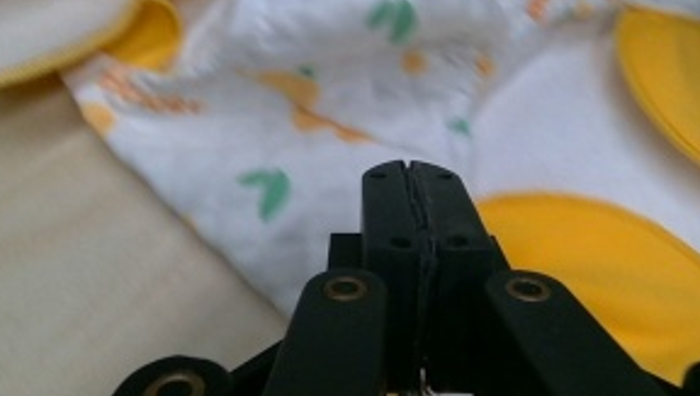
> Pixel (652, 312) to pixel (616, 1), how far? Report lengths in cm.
11.4
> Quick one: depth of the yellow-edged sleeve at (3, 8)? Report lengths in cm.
15.9
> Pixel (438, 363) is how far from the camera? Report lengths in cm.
7.9
